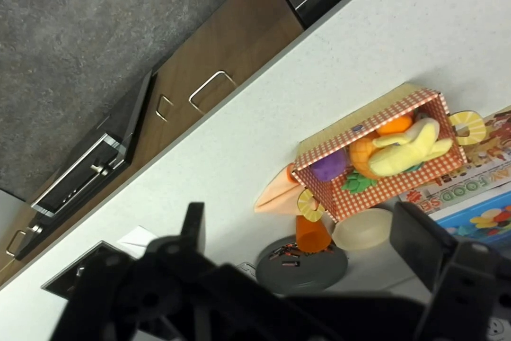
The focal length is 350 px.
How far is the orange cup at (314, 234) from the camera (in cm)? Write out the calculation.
Actual size ~ 7.5 cm
Endpoints: (295, 234), (329, 234)
Size in pixels = 329 - 295 = 34 px
Depth = focal length * actual size / size in pixels = 350 * 7.5 / 34 = 77.2 cm
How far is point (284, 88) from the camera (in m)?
0.64
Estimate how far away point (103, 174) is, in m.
0.99
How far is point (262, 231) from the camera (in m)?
0.87
